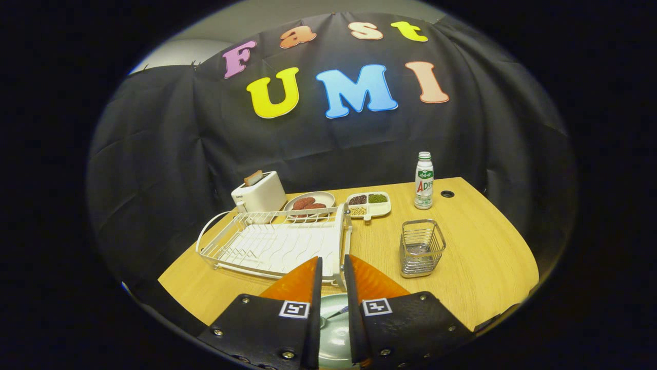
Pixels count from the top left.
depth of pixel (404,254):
26 cm
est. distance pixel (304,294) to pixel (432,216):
47 cm
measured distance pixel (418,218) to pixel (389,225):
10 cm
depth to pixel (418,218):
44 cm
